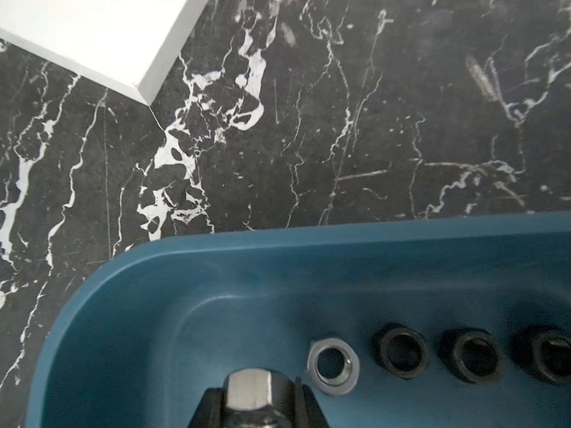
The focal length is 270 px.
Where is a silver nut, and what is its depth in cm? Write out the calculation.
Location: (257, 389)
Endpoints: (224, 401), (292, 401)
Apparent size = 292 - 224 = 68 px
Actual size ≈ 2.1 cm
Depth = focal length · actual size / apparent size = 270 · 2.1 / 68 = 8.3 cm
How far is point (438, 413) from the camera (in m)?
0.129
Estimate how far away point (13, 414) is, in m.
0.156
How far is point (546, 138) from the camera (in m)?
0.146
